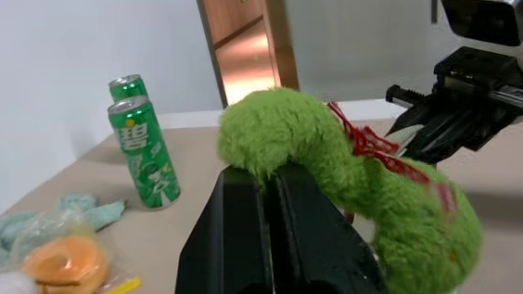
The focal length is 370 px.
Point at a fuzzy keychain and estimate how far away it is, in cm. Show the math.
Location: (338, 172)
Endpoints: (244, 96), (468, 276)
Size in pixels = √((468 - 244)² + (276 - 96)²) = 287 px
True size ≈ 7.8 cm
Distance = focal length × true size / size in pixels = 370 × 7.8 / 287 = 10.1 cm
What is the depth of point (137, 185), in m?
0.48
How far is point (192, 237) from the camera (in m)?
0.07
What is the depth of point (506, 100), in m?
0.22
